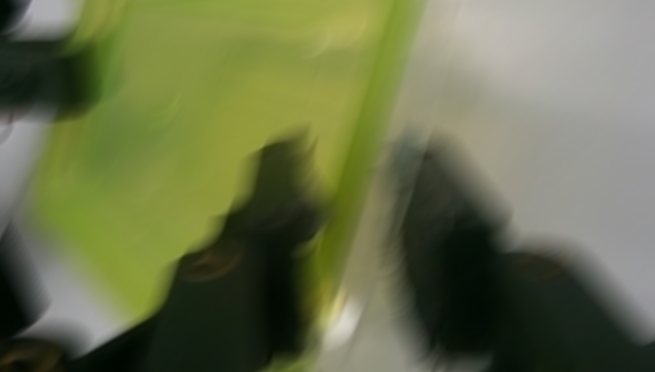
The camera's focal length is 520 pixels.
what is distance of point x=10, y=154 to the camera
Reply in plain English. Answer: The depth of point x=10, y=154 is 358 mm.
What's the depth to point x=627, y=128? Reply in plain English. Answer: From where the picture was taken, point x=627, y=128 is about 118 mm away.
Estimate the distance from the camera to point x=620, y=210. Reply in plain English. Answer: From the lens, point x=620, y=210 is about 116 mm away.
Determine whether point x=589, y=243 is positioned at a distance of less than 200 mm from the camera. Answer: Yes
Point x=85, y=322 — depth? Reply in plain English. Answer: The distance from the camera to point x=85, y=322 comes out to 244 mm.
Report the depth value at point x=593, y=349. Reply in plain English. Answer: The estimated depth of point x=593, y=349 from the camera is 55 mm.
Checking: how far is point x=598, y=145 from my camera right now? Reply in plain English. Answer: The scene depth at point x=598, y=145 is 121 mm.
